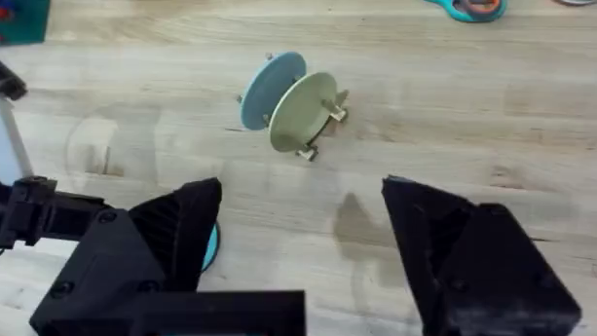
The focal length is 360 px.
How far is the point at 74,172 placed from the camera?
59.0cm

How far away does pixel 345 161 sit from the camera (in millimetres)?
486

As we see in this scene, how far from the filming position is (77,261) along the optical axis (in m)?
0.12

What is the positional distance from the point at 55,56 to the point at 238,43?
0.35 meters

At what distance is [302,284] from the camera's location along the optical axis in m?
0.48

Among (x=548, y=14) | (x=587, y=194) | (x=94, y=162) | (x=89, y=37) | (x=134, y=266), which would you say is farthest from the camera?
(x=89, y=37)

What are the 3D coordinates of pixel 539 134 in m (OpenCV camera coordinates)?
(0.294, -0.041, 0.434)

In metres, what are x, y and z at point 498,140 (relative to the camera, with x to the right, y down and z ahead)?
(0.249, -0.034, 0.444)

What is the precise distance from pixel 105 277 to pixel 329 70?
1.462ft

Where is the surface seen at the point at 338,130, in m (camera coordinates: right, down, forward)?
(0.055, -0.053, 0.494)

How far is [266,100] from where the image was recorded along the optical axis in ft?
1.42

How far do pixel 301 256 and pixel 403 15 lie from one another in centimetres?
36.4

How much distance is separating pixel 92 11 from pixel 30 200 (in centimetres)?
43.8

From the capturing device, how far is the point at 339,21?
517 millimetres

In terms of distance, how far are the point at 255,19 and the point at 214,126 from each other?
17.8 cm

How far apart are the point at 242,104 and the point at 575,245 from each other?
41.5cm

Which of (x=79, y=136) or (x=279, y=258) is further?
(x=79, y=136)

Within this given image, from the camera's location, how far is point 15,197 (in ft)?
1.11

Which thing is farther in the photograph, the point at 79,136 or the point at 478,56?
the point at 79,136

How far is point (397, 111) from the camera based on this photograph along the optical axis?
47.8 centimetres

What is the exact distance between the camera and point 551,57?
44.2 centimetres

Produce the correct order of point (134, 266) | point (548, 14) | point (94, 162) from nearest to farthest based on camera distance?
point (134, 266) → point (548, 14) → point (94, 162)

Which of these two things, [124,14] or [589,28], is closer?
[589,28]
